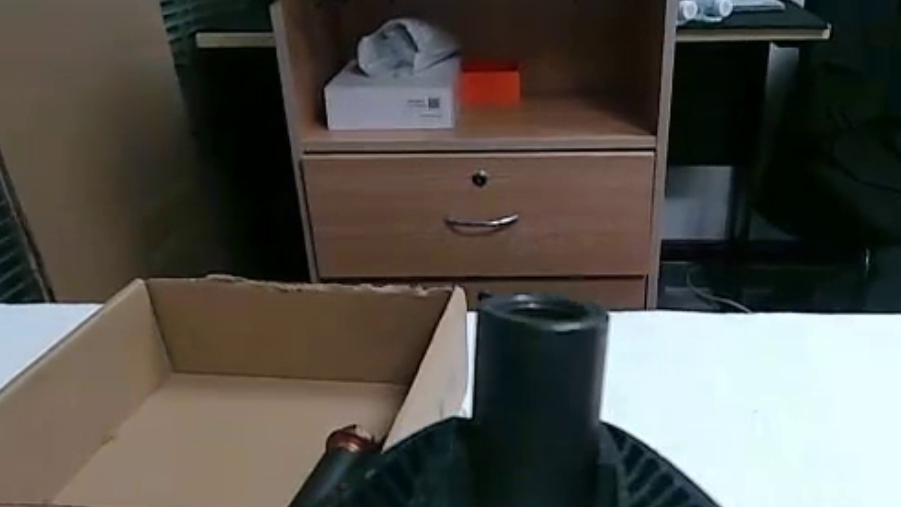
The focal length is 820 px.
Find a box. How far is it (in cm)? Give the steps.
Position in the image: (420, 101)
Edges: (325, 96), (455, 92)
Size in pixels = sqrt((455 - 325)^2 + (96 - 92)^2) = 130 px
True size: about 18.4 cm
Distance = focal length * true size / size in pixels = 820 * 18.4 / 130 = 116.1 cm
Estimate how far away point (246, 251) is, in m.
1.765
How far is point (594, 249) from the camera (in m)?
1.193
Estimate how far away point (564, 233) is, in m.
1.180
